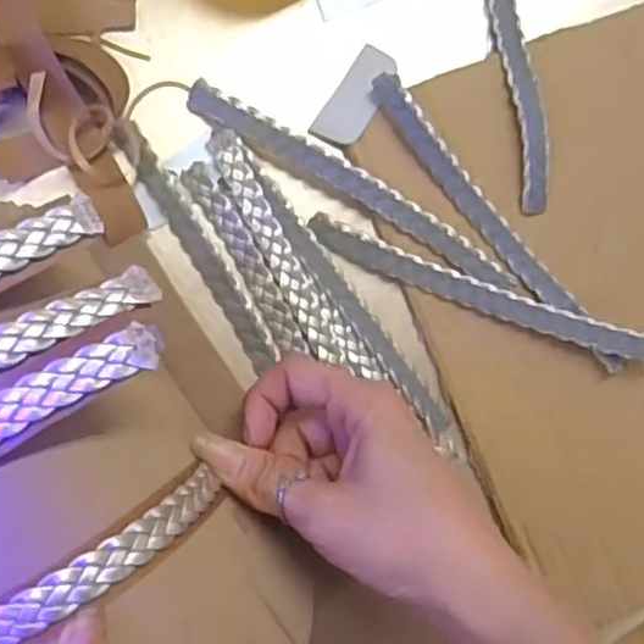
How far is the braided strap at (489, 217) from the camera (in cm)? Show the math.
Edges: (375, 77), (610, 372)
True size ≈ 17.3 cm
Size in the image = √((610 - 375)² + (372 - 77)²) = 377 px
Focal length ≈ 760 px
Depth = focal length × true size / size in the image = 760 × 17.3 / 377 = 34.9 cm
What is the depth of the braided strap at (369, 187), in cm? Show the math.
Edges: (190, 88), (515, 280)
True size ≈ 17.2 cm
Size in the image = √((515 - 190)² + (280 - 88)²) = 377 px
Depth = focal length × true size / size in the image = 760 × 17.2 / 377 = 34.7 cm
